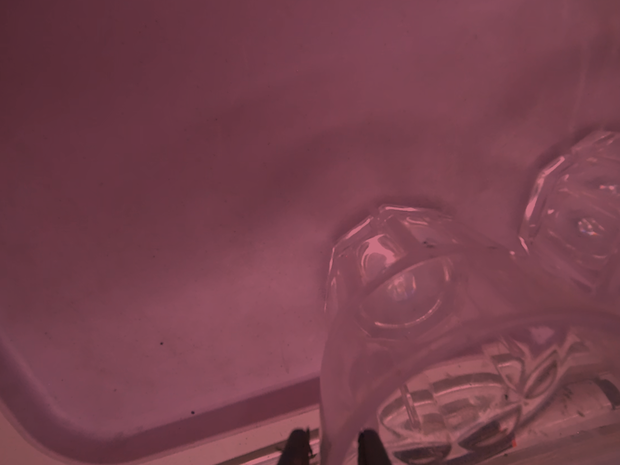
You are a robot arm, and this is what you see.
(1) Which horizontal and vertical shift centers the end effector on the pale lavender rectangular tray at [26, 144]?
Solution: left by 102 millimeters, then up by 58 millimeters
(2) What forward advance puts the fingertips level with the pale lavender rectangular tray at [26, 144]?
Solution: approx. 67 millimeters
